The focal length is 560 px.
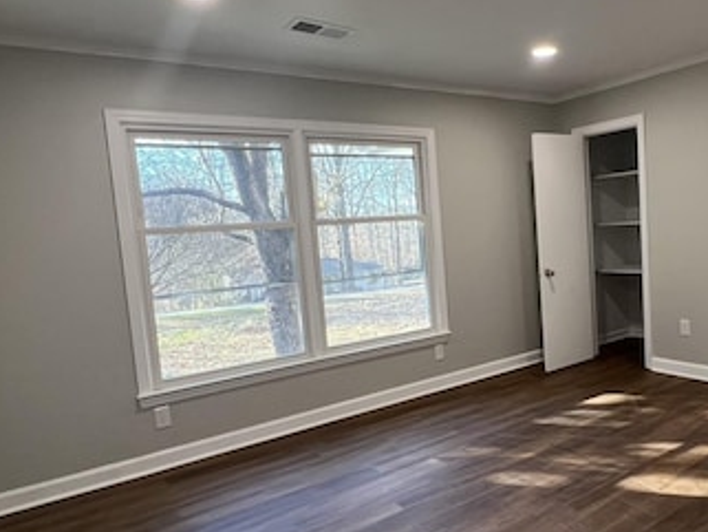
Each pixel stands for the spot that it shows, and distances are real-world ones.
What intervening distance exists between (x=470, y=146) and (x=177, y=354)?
266 centimetres

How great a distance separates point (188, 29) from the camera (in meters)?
3.19

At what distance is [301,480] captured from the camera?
3100 mm

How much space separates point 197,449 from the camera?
363 cm

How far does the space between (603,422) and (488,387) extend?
3.82ft

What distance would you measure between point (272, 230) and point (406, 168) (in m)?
1.17

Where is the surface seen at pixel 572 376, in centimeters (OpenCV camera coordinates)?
(183, 92, 436)

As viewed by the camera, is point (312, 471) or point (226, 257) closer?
point (312, 471)

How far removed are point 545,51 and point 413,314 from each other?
2138 mm

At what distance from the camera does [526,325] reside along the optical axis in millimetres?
4820

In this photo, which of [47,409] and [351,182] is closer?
[47,409]

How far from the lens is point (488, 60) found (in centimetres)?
377

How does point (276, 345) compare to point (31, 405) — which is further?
point (276, 345)

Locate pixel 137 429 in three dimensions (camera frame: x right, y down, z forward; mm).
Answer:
(-1180, 945, 3516)

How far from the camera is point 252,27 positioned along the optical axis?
314cm

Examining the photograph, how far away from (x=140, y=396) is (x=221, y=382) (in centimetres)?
44

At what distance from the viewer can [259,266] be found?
12.7 ft

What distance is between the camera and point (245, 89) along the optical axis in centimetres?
378

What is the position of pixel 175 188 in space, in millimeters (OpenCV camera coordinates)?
(-1015, -458, 3674)

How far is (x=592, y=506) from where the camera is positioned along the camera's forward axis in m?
2.33

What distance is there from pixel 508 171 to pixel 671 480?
2934mm
